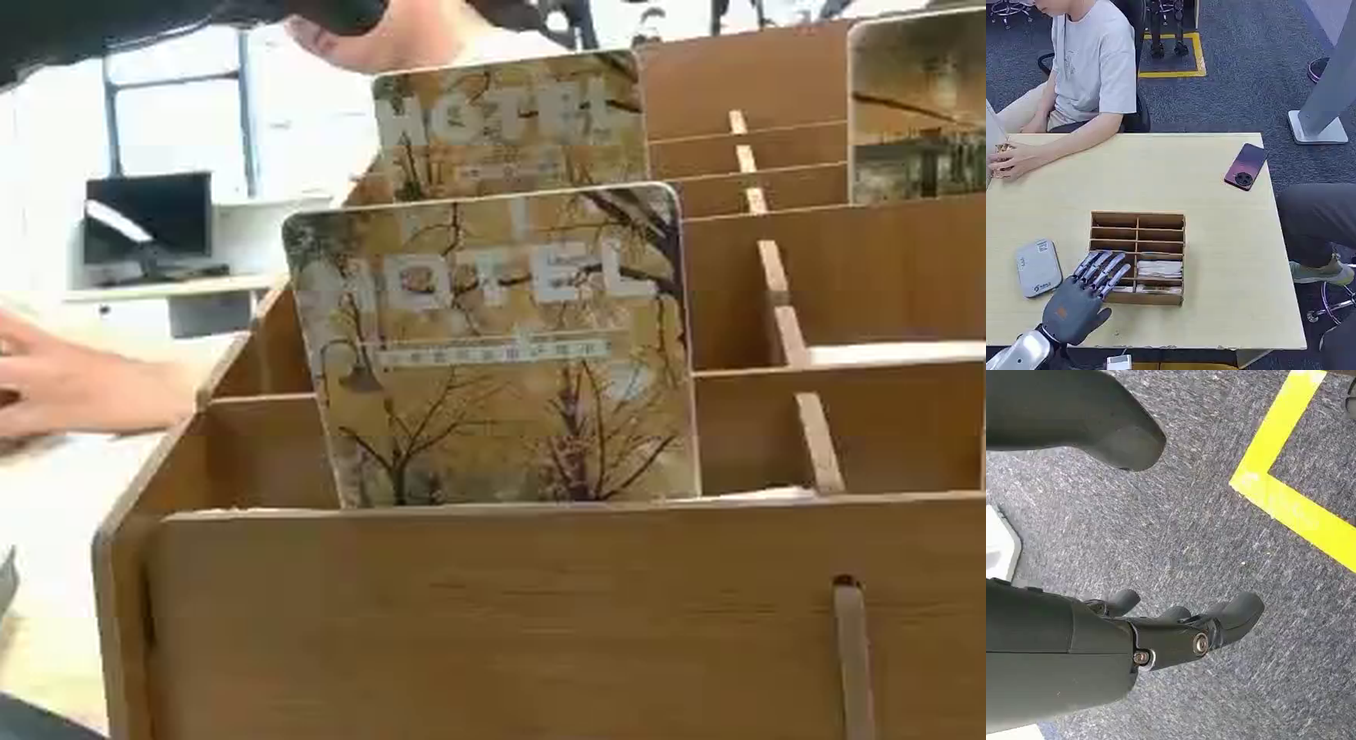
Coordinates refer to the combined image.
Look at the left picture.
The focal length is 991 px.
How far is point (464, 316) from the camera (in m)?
0.13
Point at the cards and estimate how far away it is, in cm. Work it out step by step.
Location: (500, 345)
Edge pixels: (309, 364), (687, 338)
Apparent size = √((687 - 309)² + (364 - 338)²) = 379 px
Real size ≈ 5.0 cm
Depth = focal length × real size / apparent size = 991 × 5.0 / 379 = 13.1 cm
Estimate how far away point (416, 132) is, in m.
0.18
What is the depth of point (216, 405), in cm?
15.6
